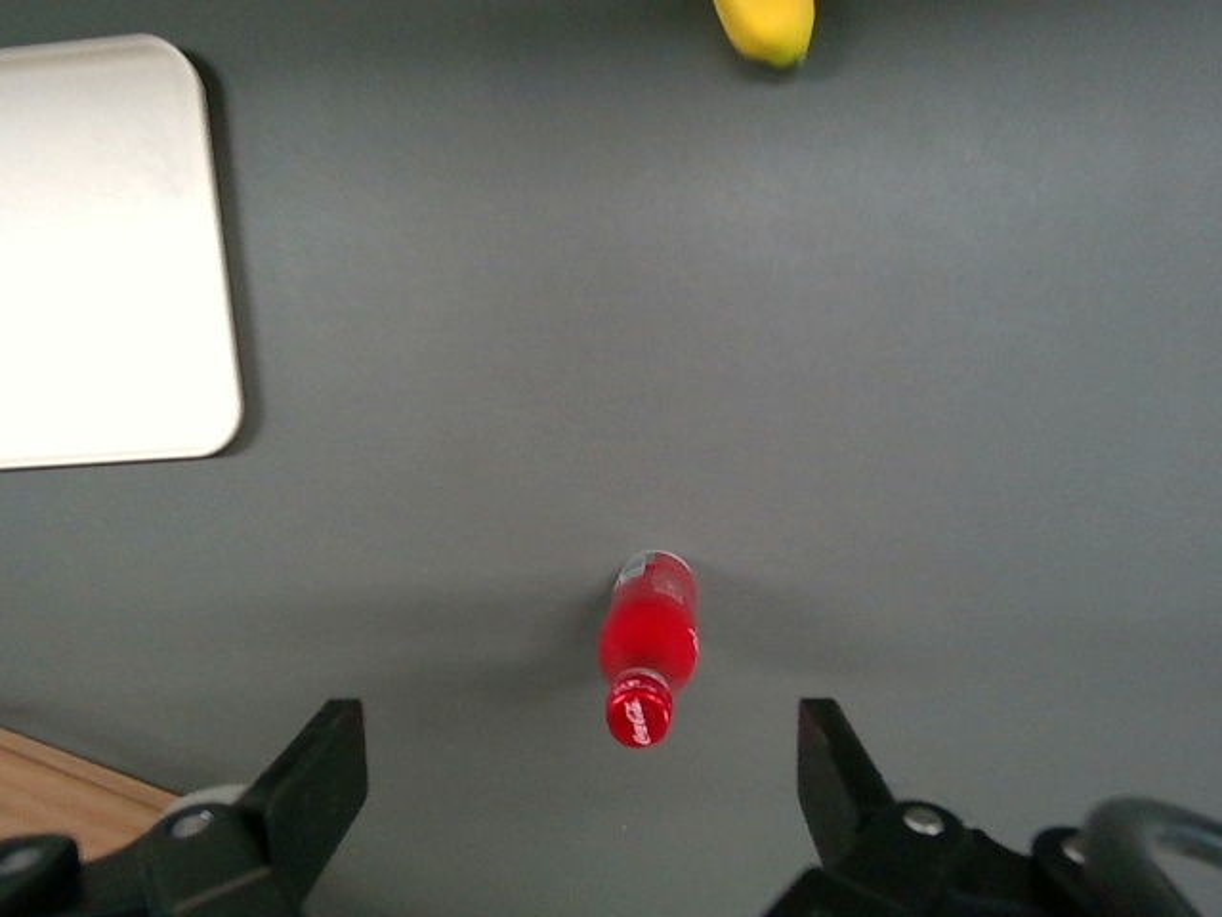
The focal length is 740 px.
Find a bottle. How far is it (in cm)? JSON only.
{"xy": [646, 640], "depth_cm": 35.9}
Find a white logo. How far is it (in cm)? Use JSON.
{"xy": [634, 711], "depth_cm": 31.5}
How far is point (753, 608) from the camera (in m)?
0.481
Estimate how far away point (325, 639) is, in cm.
50.4
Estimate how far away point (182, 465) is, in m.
0.497
